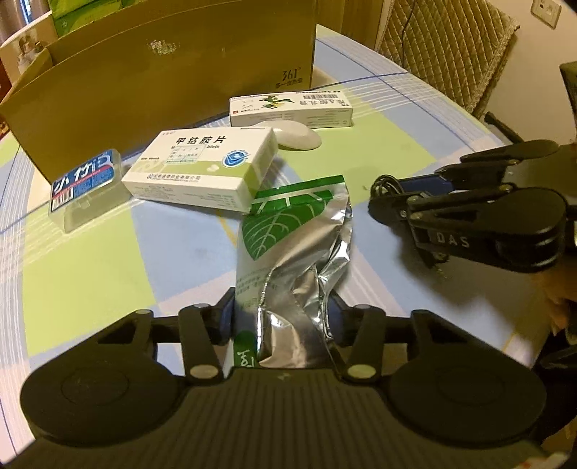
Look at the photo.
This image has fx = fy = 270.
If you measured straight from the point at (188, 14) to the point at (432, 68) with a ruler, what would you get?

Roughly 77.1 centimetres.

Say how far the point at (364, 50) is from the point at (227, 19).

It's about 31.9 centimetres.

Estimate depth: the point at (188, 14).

About 16.2 centimetres.

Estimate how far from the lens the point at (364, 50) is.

Approximately 39.3 centimetres.

